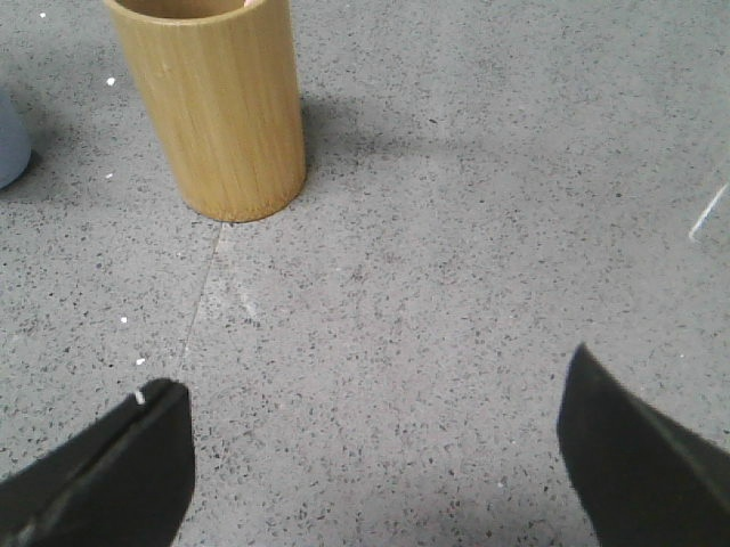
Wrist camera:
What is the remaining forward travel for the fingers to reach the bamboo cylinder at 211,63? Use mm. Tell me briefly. The bamboo cylinder at 211,63 is 160 mm ahead.
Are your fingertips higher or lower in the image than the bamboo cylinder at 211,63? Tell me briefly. The fingertips are lower in the image.
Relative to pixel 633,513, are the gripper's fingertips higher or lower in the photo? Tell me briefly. In the photo, the gripper's fingertips appear higher than pixel 633,513.
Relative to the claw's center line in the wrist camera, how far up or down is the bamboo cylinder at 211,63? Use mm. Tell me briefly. Just 65 mm up.
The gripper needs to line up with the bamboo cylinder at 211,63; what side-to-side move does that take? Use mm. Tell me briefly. Should be 69 mm left.
